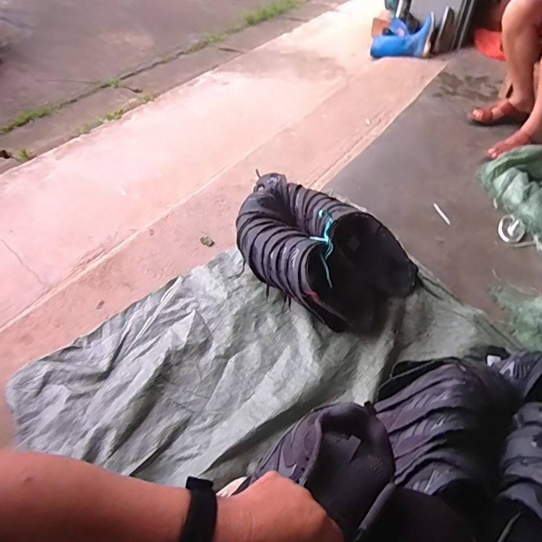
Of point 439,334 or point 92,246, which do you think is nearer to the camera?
point 439,334

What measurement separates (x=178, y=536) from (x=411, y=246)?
115.1cm

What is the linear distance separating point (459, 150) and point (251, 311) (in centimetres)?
122.6

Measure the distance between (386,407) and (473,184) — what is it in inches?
41.35

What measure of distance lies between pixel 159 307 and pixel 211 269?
185 mm

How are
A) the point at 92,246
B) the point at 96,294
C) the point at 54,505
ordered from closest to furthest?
the point at 54,505 < the point at 96,294 < the point at 92,246

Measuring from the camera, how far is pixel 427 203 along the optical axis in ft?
4.802

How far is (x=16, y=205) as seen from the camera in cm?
154.9

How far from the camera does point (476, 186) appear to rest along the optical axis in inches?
60.07

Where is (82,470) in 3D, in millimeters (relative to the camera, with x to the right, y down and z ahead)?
(-137, 145, 297)

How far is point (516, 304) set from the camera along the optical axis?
3.705 ft

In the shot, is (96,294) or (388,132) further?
(388,132)

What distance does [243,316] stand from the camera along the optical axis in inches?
42.34

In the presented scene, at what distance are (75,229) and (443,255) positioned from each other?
4.063 feet

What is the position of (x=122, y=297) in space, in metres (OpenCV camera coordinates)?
(-0.424, 0.075, 1.162)

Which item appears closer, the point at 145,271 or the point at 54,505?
the point at 54,505

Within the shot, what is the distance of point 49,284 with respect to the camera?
124.9 centimetres

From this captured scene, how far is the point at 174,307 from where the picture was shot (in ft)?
3.612

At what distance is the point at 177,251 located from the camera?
1.287 meters

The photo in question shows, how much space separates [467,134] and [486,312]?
3.498ft

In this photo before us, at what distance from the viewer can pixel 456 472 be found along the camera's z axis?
2.283 ft

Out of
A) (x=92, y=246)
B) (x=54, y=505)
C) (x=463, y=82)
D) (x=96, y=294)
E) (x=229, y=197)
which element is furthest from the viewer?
(x=463, y=82)

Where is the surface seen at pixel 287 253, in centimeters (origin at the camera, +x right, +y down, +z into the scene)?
(4.0, -4.3, 100.0)
